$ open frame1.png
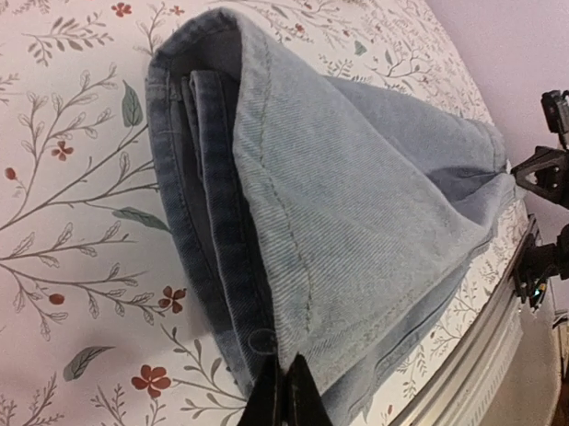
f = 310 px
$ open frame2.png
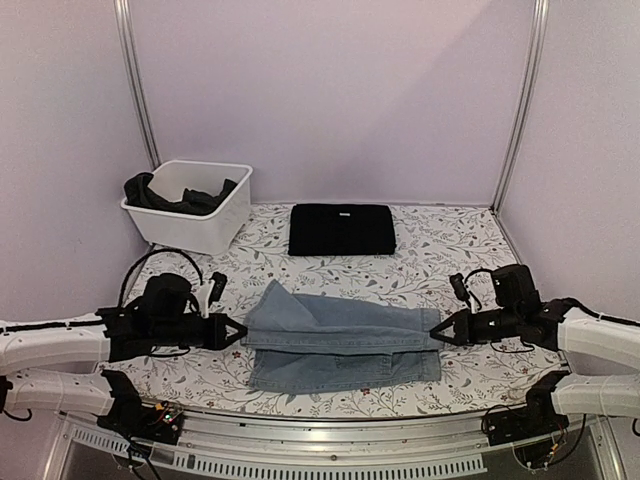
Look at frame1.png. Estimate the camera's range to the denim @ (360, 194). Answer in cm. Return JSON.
{"estimate_cm": 12.9}
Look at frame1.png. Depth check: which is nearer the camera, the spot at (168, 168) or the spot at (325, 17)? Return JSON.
{"estimate": "spot at (168, 168)"}
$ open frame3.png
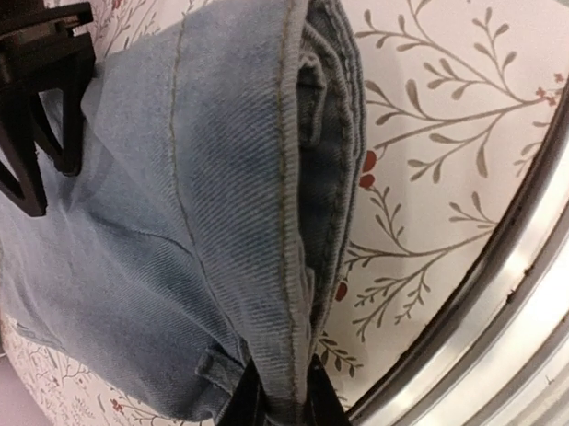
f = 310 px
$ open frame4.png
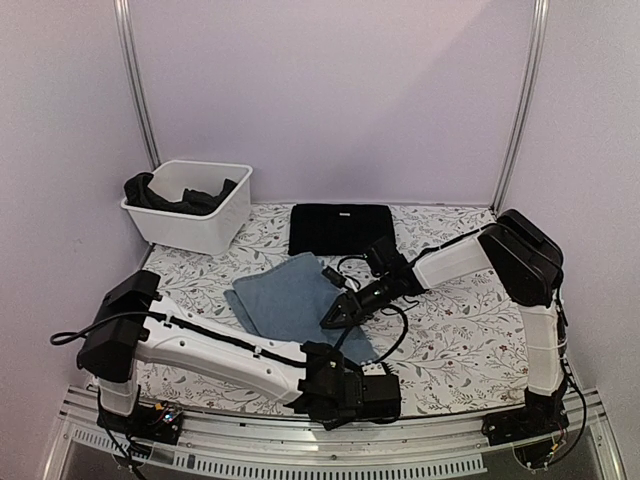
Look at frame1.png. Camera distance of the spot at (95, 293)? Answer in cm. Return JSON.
{"estimate_cm": 13.5}
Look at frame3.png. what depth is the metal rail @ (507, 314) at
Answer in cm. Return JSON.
{"estimate_cm": 9.6}
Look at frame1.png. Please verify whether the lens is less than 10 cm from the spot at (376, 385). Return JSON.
{"estimate": false}
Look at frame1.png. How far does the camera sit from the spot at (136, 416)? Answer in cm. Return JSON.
{"estimate_cm": 12.7}
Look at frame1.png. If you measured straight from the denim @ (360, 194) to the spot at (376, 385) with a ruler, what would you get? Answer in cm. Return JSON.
{"estimate_cm": 16.4}
